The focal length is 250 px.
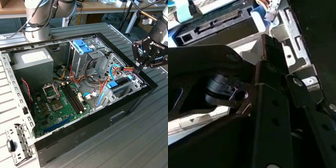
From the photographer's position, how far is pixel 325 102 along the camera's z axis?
0.411ft

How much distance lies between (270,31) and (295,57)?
28mm

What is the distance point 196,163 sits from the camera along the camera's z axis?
0.067 meters

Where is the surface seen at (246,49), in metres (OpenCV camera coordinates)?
(-0.004, -0.028, 0.201)

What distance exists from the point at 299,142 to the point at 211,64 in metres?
0.046

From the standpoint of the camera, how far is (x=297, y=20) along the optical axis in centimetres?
16.5

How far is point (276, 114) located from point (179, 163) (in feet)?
0.124

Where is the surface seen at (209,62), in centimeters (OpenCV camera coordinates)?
(-1.8, -0.9, 10.5)

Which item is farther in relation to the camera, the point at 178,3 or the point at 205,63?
the point at 178,3

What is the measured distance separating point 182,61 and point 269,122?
0.040 metres

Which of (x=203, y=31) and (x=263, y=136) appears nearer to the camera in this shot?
(x=263, y=136)

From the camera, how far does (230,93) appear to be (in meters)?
0.114

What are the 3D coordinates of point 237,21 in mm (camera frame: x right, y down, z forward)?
(-11, -47, 188)

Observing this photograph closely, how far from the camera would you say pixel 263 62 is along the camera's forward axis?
0.129 meters

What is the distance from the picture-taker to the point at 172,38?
195mm

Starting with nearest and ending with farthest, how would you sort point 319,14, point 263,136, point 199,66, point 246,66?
point 263,136, point 199,66, point 246,66, point 319,14

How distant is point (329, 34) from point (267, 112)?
0.102 metres

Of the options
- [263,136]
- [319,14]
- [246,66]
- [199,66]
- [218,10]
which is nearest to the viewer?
[263,136]

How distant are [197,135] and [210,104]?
3.8 centimetres

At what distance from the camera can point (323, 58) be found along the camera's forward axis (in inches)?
7.03

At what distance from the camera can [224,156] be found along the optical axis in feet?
0.238

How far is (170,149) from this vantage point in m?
0.067

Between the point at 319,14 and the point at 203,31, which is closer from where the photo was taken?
the point at 319,14
